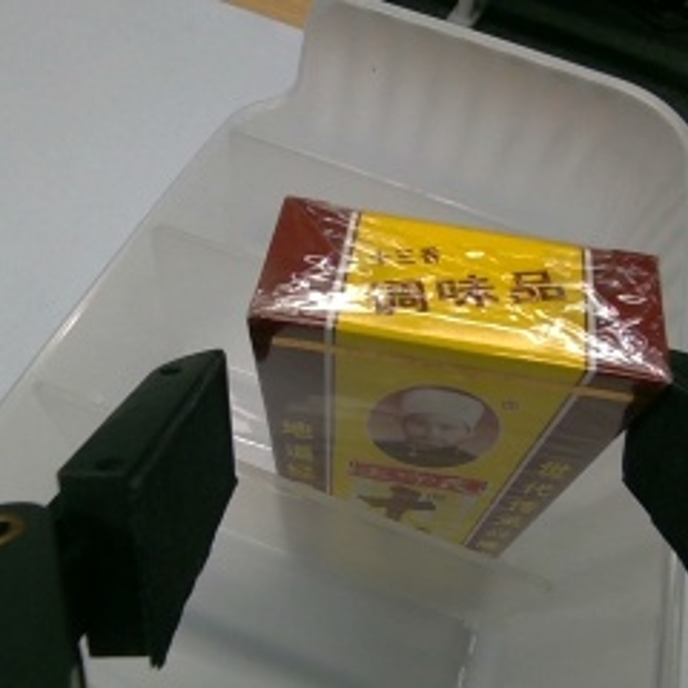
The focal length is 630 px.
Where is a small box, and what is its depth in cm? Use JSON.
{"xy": [460, 348], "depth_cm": 8.4}
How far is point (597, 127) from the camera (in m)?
0.20
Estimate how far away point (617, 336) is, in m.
0.08
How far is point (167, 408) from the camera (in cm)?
7.8
